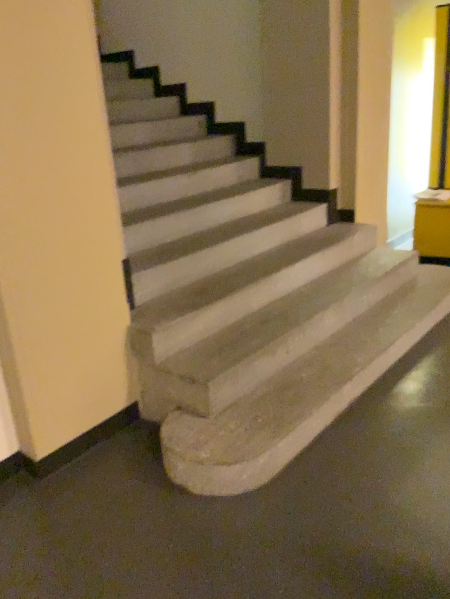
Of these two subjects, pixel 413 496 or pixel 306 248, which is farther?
pixel 306 248

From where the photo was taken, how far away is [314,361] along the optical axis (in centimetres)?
266

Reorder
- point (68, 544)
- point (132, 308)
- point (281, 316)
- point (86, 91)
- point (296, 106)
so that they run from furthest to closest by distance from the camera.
point (296, 106) → point (281, 316) → point (132, 308) → point (86, 91) → point (68, 544)

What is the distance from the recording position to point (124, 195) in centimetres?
335

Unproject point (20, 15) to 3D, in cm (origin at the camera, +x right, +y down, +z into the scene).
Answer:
(-68, -95, 178)

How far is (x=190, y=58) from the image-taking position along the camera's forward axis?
14.2 ft

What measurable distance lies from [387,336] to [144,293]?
51.2 inches

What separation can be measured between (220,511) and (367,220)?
2.89 meters

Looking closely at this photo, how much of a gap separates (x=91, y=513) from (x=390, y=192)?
3407mm

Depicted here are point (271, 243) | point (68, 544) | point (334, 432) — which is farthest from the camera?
point (271, 243)

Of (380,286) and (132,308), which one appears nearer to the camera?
(132,308)

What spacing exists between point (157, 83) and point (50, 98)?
9.49 feet

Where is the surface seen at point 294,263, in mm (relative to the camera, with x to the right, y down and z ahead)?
(415, -217, 3268)

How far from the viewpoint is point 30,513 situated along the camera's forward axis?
2.01 metres

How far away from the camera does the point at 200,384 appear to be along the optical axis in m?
2.25

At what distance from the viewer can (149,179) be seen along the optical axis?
3645 mm

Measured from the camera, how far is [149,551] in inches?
70.9

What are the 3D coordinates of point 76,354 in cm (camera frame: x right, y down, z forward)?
(-61, 23, 223)

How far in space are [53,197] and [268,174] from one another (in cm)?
225

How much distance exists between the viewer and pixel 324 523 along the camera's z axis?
6.11 feet

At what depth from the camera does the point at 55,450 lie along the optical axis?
2235 mm

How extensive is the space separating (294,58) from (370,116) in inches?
31.3
